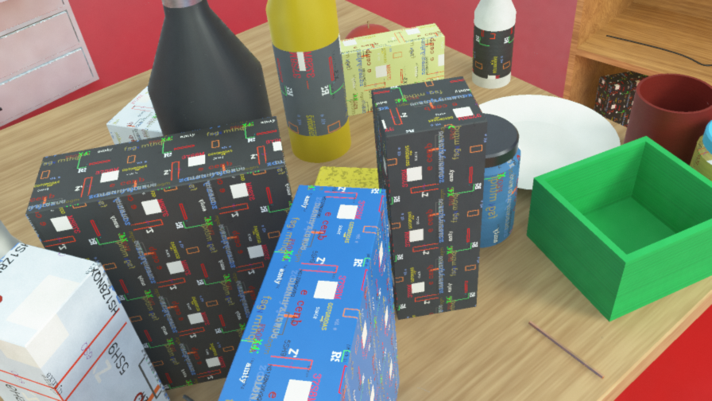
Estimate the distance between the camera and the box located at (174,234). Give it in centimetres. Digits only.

44.1

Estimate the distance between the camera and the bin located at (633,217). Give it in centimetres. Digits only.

65.6

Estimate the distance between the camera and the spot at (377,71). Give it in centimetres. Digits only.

81.5

